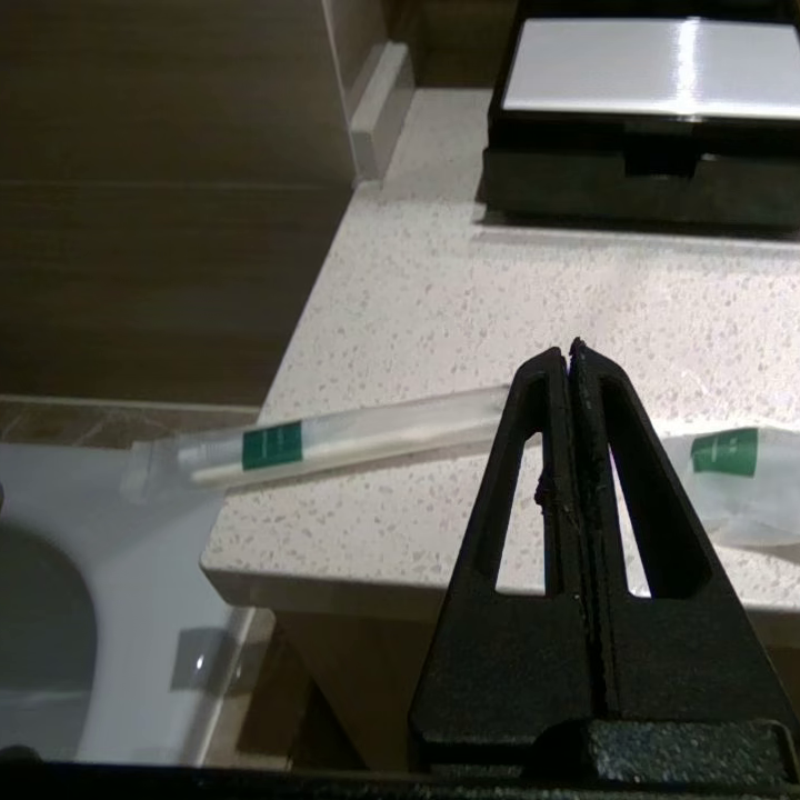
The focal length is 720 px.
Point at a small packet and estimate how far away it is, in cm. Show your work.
Position in the image: (757, 473)
Opposite edges: (754, 428), (755, 545)
Size in the image = sqrt((755 - 754)^2 + (545 - 428)^2) = 117 px
Actual size ≈ 5.1 cm
Depth = focal length * actual size / size in the image = 720 * 5.1 / 117 = 31.4 cm
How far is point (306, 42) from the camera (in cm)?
44.0
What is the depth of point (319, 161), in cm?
50.3
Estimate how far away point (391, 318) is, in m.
0.42
